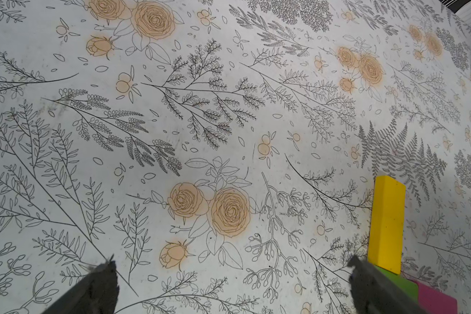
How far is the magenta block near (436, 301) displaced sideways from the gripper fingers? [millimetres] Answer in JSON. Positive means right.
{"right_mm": 217}

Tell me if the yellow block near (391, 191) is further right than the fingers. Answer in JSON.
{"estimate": true}

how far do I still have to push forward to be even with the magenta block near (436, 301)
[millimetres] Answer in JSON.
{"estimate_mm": 87}

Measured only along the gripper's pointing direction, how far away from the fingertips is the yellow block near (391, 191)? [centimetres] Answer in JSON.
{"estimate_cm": 14.7}

